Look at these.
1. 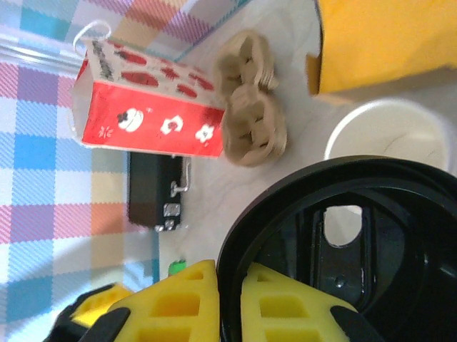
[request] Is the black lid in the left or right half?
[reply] right
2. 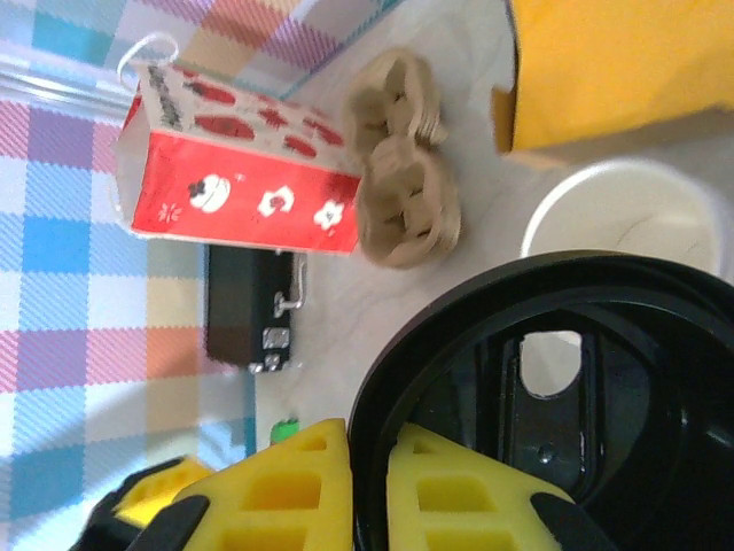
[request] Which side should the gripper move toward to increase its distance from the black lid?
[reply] left
